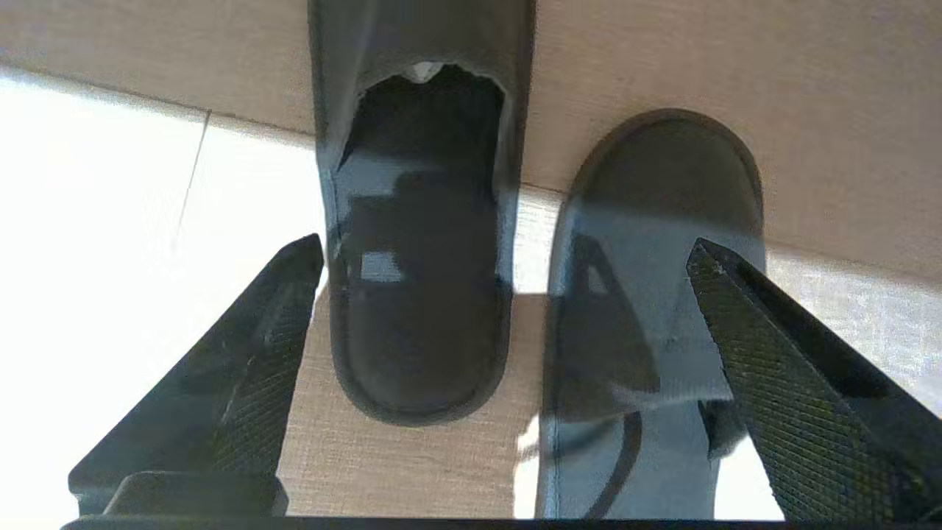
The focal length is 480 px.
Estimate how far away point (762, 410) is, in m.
0.093
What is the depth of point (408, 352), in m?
0.219
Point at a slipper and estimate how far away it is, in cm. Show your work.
Location: (439, 252)
Edges: (326, 212), (515, 212)
Size in pixels = 515 - 326 = 189 px
Actual size ~ 9.0 cm
Distance = focal length * actual size / size in pixels = 480 * 9.0 / 189 = 22.9 cm
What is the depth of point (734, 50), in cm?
27.1
